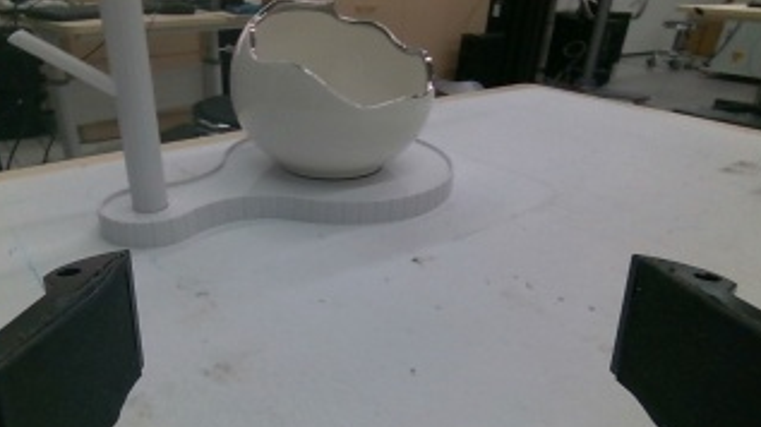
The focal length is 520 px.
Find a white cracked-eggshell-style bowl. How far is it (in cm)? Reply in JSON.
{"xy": [356, 116], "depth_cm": 30.2}
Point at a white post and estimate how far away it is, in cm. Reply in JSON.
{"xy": [114, 1], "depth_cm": 24.6}
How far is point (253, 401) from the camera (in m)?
0.19
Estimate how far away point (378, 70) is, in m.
0.38
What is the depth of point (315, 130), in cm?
30.8
